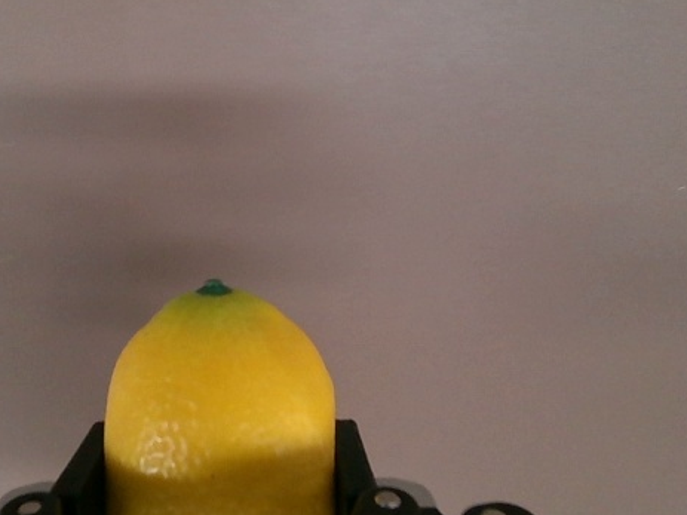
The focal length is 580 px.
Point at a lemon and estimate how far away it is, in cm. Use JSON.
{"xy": [220, 428], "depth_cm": 12.8}
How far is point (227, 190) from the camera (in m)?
0.385
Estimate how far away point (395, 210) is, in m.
0.381
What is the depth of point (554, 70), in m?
0.348
